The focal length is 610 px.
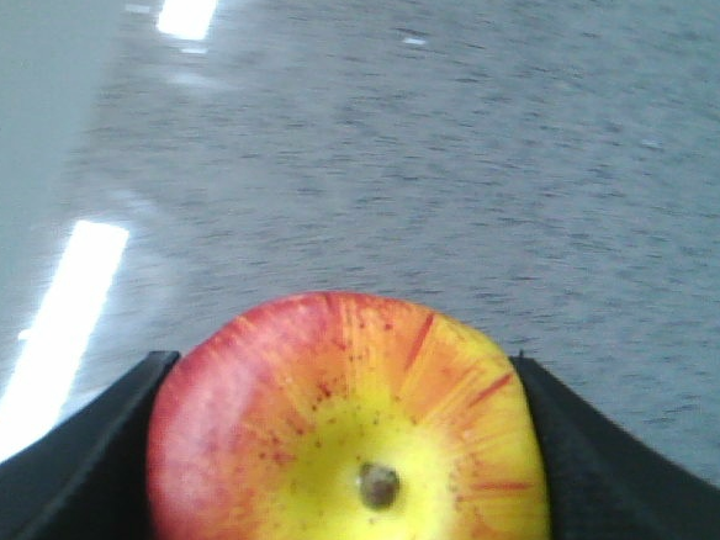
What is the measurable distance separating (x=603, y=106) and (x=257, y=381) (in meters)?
0.227

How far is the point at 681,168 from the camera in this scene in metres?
0.256

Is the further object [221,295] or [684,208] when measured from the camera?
[684,208]

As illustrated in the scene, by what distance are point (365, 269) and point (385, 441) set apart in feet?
0.472

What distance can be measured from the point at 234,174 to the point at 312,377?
0.549 ft

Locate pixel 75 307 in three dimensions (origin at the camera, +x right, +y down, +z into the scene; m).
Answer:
(-0.103, 0.014, 0.222)

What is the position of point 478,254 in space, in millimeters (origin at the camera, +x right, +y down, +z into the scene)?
(46, -6, 237)

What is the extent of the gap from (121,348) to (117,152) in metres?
0.081

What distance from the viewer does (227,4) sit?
0.274 m

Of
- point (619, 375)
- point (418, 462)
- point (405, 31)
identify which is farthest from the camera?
point (405, 31)

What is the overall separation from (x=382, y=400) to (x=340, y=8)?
9.10 inches

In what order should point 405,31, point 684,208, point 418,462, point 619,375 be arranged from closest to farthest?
point 418,462 < point 619,375 < point 684,208 < point 405,31

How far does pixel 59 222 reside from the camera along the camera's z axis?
0.232m

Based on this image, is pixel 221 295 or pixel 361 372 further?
pixel 221 295

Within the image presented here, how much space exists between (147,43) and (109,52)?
0.016 m

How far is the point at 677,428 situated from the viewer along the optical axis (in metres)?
0.220

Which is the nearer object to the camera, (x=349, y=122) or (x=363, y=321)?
(x=363, y=321)

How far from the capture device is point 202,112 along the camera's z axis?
0.832 feet

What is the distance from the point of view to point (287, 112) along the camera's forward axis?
256mm

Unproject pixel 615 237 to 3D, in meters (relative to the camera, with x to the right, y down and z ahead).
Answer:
(0.100, -0.013, 0.243)

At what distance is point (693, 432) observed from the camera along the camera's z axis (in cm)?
22.0

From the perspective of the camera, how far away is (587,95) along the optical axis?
0.265 metres

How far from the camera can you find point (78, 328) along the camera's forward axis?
0.219 metres
